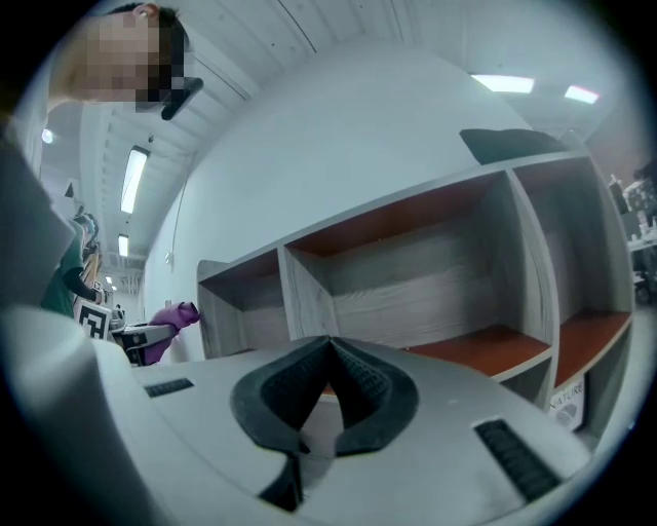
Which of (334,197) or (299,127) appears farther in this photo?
(299,127)

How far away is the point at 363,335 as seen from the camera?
278 mm

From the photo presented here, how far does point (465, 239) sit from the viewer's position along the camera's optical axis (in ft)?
0.744

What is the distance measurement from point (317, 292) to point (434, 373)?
227 mm

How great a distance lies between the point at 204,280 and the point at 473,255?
58.7 centimetres

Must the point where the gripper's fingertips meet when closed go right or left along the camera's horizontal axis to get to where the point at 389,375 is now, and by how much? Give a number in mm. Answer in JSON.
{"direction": "right", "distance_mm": 33}

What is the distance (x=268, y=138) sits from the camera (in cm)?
53.1

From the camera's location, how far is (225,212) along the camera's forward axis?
575 mm

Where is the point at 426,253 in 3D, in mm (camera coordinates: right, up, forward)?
(176, 12, 254)

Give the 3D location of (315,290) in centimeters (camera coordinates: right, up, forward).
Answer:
(-2.4, -5.3, 26.4)

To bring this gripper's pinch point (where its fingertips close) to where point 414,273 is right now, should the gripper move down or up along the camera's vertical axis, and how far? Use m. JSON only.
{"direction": "up", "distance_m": 0.027}

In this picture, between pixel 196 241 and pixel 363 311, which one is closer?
pixel 363 311

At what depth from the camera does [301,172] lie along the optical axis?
411mm

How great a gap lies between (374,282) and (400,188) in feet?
0.657

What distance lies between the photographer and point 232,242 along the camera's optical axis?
1.677 feet

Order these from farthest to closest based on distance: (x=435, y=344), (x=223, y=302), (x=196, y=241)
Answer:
(x=196, y=241) > (x=223, y=302) > (x=435, y=344)

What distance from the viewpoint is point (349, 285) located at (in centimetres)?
30.6

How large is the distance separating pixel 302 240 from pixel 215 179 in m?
0.895

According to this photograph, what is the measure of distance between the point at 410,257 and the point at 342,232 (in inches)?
5.63

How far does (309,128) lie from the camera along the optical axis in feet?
1.413

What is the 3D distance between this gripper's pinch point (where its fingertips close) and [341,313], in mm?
207

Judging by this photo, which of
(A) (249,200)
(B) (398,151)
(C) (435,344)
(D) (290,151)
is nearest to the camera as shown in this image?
(C) (435,344)

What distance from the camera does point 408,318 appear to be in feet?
0.823

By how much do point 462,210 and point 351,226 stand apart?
0.195 meters

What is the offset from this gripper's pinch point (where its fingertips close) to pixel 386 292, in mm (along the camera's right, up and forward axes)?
(113, -8, 168)

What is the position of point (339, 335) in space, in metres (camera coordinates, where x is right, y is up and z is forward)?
(0.020, -0.154, 0.295)

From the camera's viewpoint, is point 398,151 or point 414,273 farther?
point 398,151
